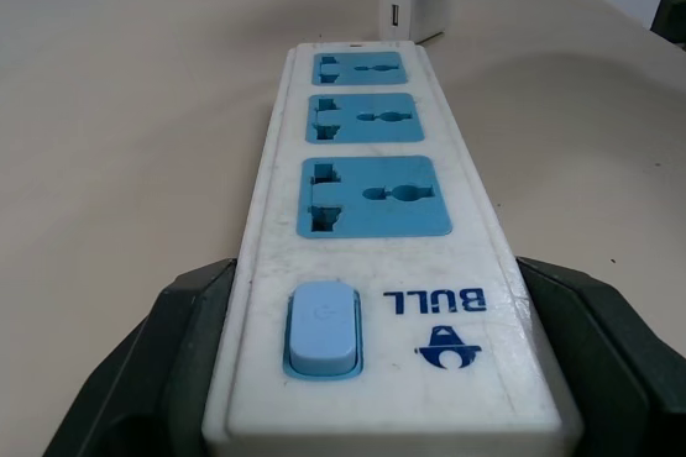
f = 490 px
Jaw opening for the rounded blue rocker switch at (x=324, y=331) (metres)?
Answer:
Something like 0.012 metres.
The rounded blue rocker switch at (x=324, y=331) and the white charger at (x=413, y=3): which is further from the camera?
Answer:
The white charger, I'd say.
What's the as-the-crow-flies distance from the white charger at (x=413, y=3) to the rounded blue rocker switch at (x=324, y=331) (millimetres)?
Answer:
It comes to 223 millimetres.
